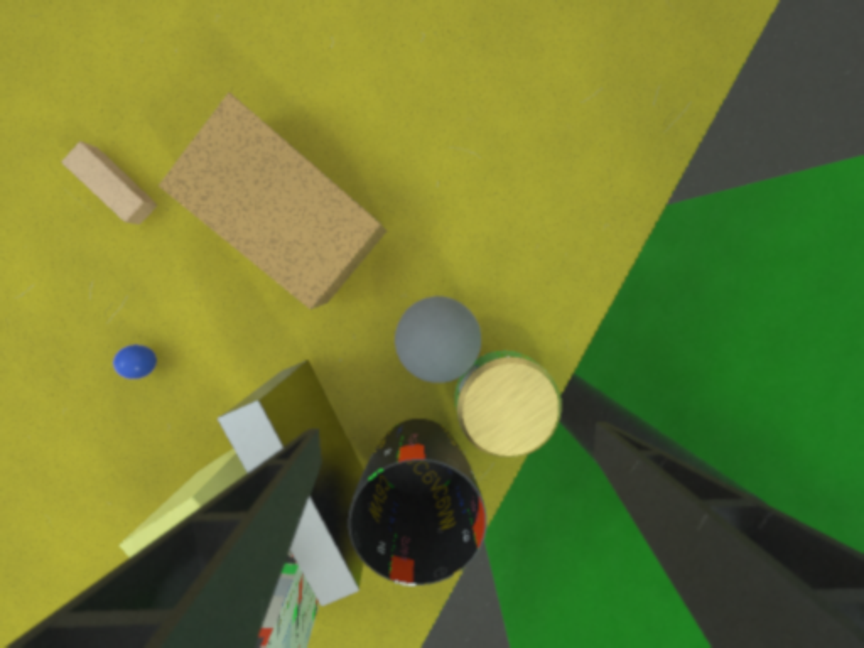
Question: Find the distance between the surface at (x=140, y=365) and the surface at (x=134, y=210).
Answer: 5 inches.

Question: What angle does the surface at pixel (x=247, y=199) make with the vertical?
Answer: 90 deg.

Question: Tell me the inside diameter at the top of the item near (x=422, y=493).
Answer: 4 inches.

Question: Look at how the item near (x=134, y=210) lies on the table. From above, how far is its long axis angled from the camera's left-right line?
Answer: 46 deg.

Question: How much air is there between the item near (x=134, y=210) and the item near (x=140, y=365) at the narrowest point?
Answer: 4 inches.

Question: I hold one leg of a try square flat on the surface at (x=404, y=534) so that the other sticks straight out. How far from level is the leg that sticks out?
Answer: 6 deg.

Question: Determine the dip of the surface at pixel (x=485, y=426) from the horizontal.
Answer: 0 deg.

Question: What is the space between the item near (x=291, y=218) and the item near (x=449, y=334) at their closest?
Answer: 2 inches.

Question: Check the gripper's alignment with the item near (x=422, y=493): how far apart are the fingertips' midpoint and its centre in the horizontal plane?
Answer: 4 inches.

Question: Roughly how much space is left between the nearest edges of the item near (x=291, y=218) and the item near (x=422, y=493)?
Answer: 4 inches.

